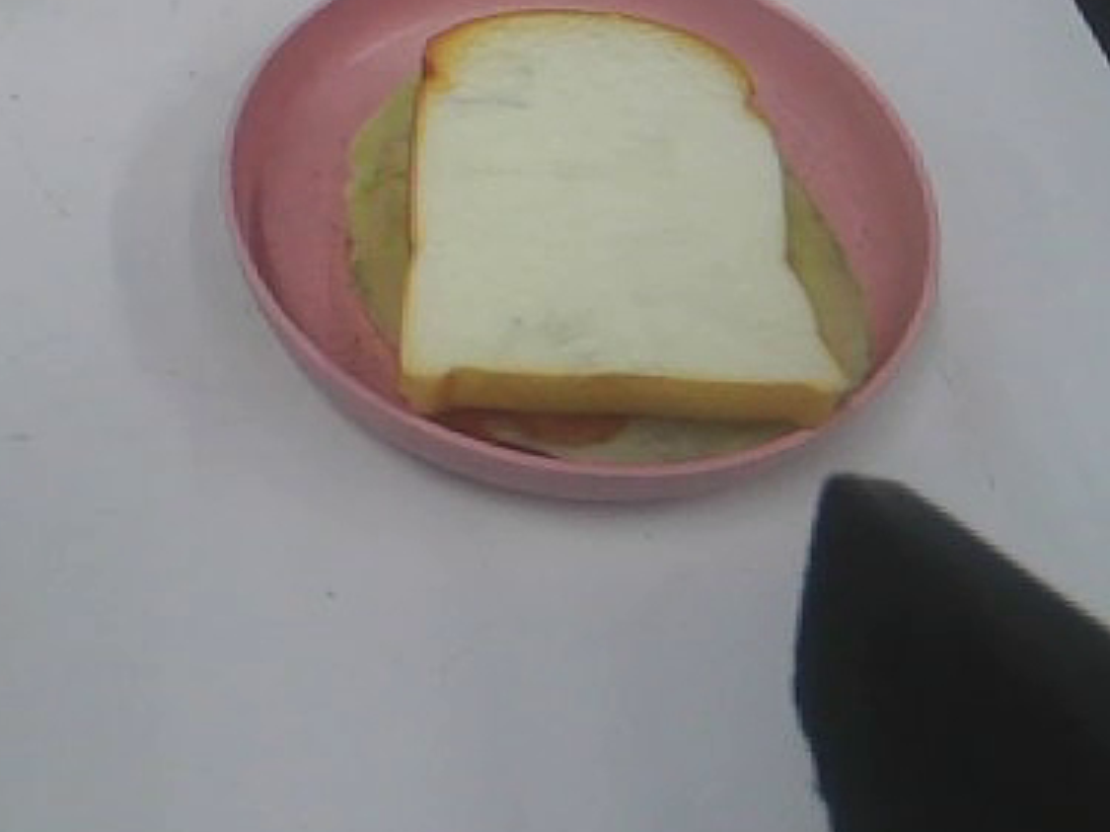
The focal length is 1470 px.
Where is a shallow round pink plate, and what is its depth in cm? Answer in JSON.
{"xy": [335, 66], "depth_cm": 48.5}
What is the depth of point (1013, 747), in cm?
8.8
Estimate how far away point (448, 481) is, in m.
0.40
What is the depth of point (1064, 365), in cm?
43.7
